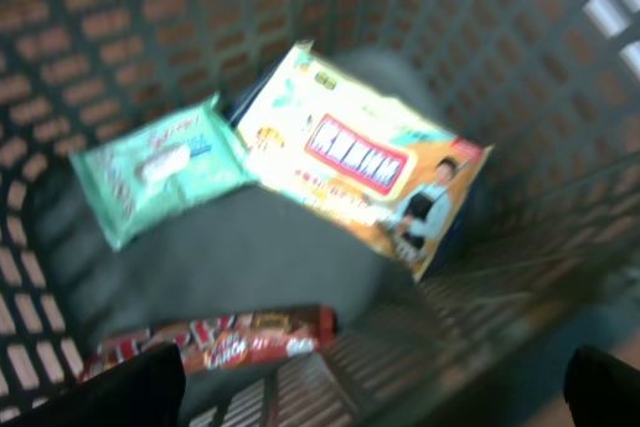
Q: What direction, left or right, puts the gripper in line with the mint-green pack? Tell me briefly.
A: Confirmed: left.
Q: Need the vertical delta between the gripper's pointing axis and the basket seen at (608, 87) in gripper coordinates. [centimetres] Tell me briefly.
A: Should be 3.8 centimetres up.
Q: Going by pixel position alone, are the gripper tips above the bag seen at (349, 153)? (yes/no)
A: No.
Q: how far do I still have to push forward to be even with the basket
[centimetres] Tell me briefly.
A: Still 19.9 centimetres.
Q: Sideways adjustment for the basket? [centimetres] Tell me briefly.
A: Estimate: 15.2 centimetres to the right.
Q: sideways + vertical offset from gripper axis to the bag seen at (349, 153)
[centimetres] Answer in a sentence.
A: Move the gripper 2.0 centimetres to the left and 2.7 centimetres down.
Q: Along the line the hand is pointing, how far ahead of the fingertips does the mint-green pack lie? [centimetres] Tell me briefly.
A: Roughly 23.4 centimetres ahead of the tips.
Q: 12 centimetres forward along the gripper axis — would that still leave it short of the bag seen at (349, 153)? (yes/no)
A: yes
